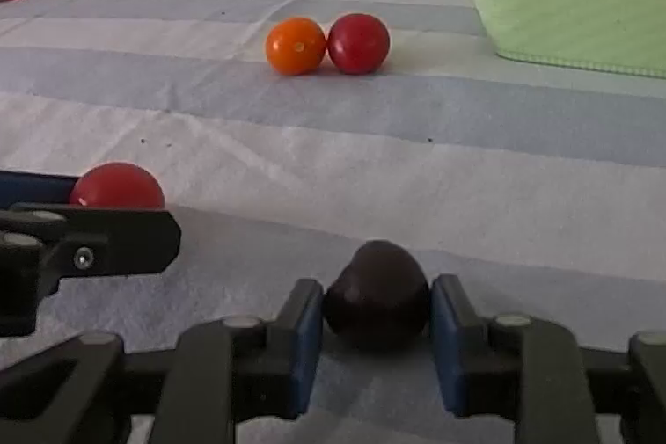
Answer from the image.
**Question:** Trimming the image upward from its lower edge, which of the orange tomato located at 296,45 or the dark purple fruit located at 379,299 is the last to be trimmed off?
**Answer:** The orange tomato

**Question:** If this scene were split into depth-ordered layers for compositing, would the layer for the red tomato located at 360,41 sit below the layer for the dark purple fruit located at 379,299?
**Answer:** Yes

